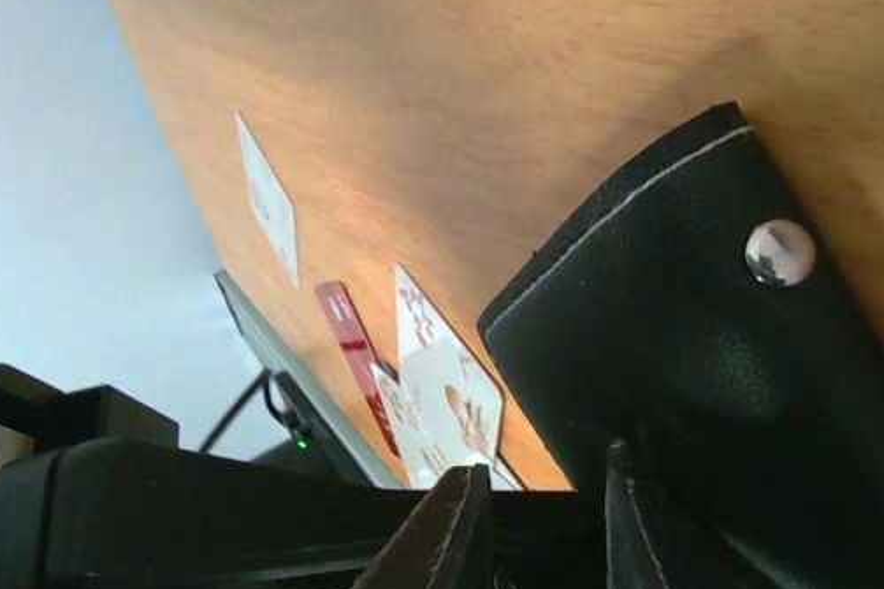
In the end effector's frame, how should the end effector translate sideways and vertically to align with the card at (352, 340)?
Left: 8.4 cm; down: 8.7 cm.
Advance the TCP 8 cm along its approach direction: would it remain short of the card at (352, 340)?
Yes.
